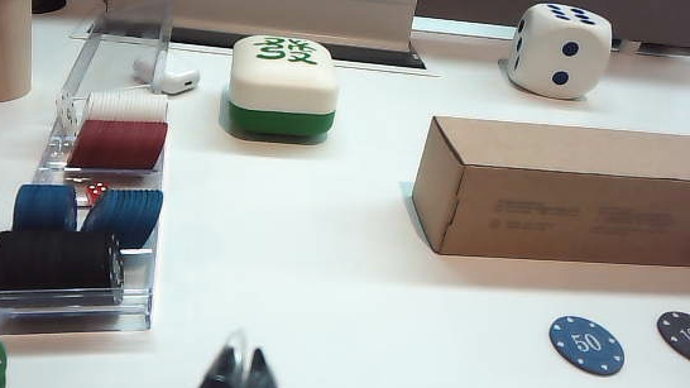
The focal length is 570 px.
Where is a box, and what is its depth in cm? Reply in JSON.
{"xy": [503, 190], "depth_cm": 34.3}
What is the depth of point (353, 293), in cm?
32.5
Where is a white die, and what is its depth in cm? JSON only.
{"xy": [561, 42], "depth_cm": 58.3}
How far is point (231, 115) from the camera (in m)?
0.453
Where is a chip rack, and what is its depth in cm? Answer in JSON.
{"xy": [124, 36], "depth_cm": 60.1}
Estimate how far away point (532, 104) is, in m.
0.592
